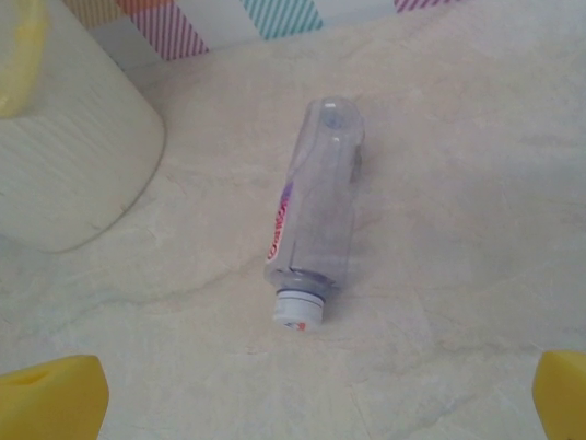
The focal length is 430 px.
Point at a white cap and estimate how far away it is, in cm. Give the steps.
Pixel: (299, 310)
Edges: (275, 305), (321, 315)
Span in pixels = √((321 − 275)² + (315 − 305)²) = 47 px
True span ≈ 3.0 cm
Distance from the camera = focal length × true span ÷ span in pixels = 430 × 3.0 ÷ 47 = 27.4 cm
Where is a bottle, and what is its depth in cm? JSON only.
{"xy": [308, 255], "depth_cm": 27.6}
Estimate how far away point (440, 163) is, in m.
0.333
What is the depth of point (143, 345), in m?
0.361
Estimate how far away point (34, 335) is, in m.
0.428
